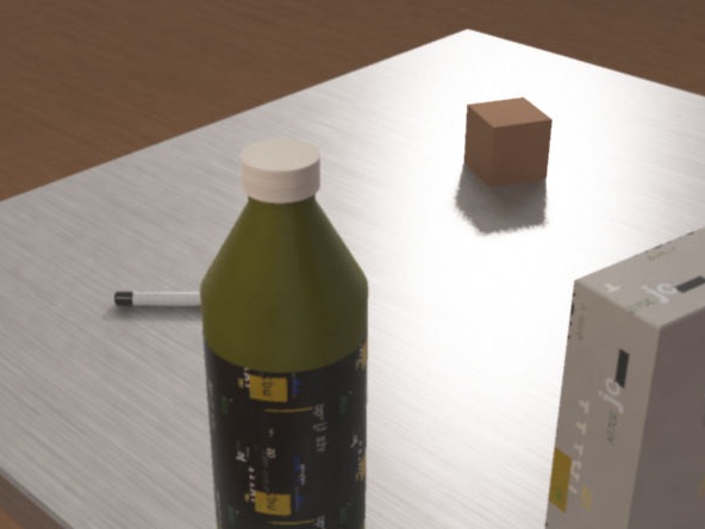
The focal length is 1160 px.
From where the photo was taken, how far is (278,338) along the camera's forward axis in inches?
17.19

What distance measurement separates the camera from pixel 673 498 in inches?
17.41

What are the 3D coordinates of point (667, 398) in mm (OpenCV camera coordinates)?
(111, 47, 409)

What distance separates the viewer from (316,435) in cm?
46.3

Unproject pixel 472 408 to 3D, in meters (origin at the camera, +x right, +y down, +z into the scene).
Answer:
(0.063, 0.076, 0.613)

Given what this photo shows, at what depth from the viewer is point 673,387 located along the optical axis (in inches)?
16.06

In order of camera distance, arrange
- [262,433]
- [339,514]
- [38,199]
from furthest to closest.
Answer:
[38,199] > [339,514] > [262,433]

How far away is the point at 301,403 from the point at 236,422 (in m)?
0.030

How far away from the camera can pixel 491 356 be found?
65.5 cm

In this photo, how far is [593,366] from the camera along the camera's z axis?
42.0cm

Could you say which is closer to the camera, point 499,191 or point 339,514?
point 339,514

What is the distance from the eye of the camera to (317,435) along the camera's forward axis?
0.463 metres

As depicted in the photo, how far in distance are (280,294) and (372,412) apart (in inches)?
7.48

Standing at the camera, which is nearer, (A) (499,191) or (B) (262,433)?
(B) (262,433)

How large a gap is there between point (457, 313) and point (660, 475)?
27.4 cm

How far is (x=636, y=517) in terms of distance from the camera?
0.431 meters

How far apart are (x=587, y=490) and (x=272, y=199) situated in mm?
164

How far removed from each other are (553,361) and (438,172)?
25.3 centimetres

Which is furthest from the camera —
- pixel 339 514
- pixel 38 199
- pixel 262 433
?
pixel 38 199

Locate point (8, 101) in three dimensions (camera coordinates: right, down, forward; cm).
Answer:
(-81.7, -38.7, 274.1)

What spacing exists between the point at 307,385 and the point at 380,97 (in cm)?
58.2

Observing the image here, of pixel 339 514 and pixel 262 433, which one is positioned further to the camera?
pixel 339 514

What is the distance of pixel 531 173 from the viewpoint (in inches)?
33.49
